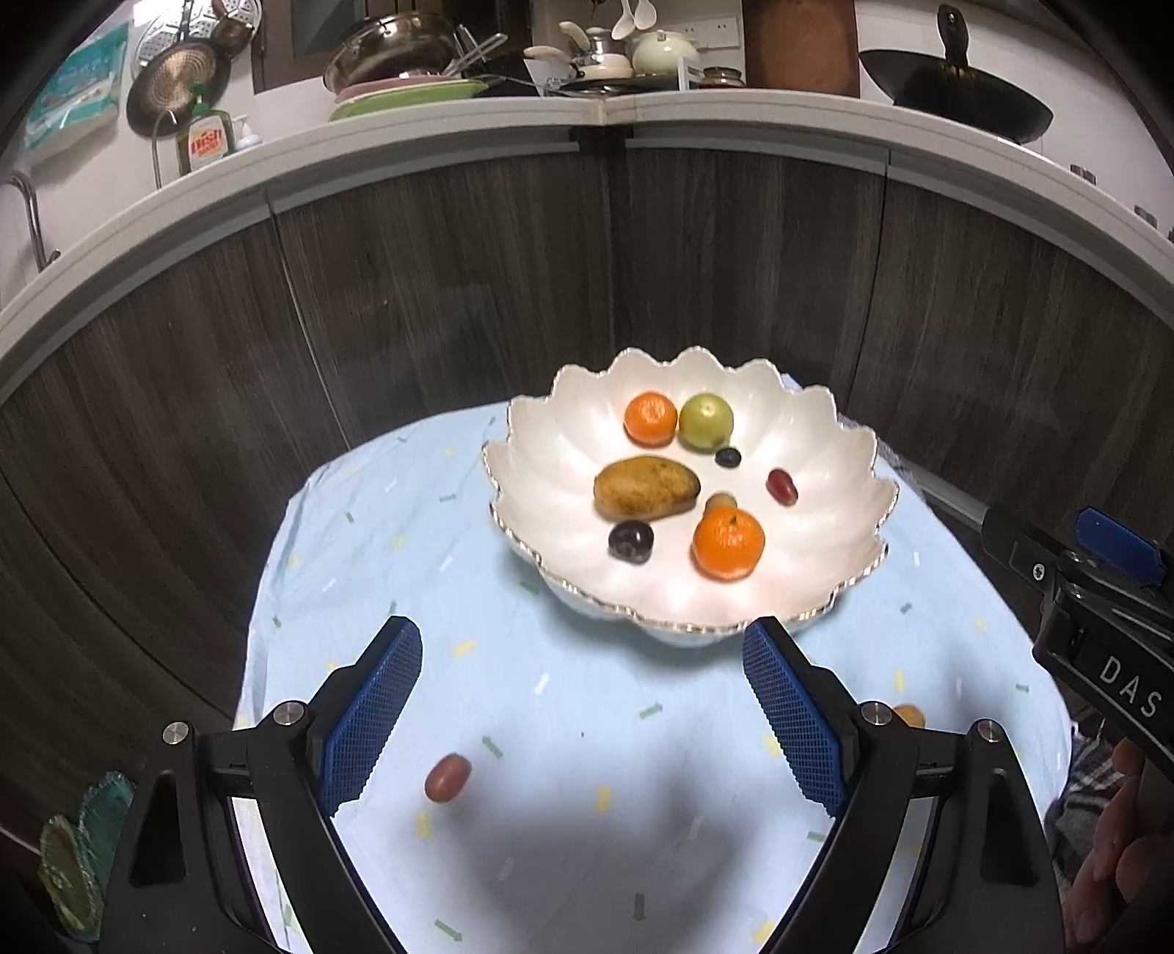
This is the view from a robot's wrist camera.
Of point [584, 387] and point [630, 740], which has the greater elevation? Point [584, 387] is higher.
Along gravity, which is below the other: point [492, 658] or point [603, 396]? It's point [492, 658].
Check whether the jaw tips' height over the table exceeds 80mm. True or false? True
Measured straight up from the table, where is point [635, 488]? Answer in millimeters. It's 39mm up.
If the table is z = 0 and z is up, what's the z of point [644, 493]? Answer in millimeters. Its height is 36mm.
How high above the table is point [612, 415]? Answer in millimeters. It's 28mm up.
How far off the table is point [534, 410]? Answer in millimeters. It's 55mm up.
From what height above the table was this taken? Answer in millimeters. It's 246mm up.
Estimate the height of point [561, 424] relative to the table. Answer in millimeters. It's 37mm up.
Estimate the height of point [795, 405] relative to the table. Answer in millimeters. It's 52mm up.
